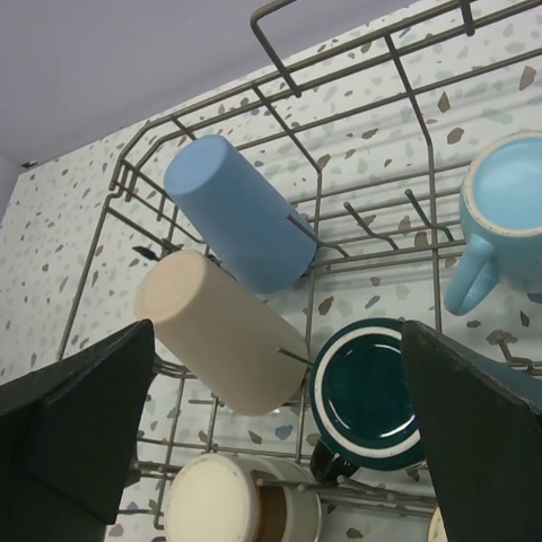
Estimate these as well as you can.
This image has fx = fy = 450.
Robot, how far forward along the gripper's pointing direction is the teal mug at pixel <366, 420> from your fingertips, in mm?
approximately 12 mm
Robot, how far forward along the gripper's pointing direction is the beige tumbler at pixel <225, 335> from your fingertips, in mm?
approximately 79 mm
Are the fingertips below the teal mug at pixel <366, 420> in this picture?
no
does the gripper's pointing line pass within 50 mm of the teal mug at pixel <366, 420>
no
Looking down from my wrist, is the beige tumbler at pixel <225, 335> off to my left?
yes
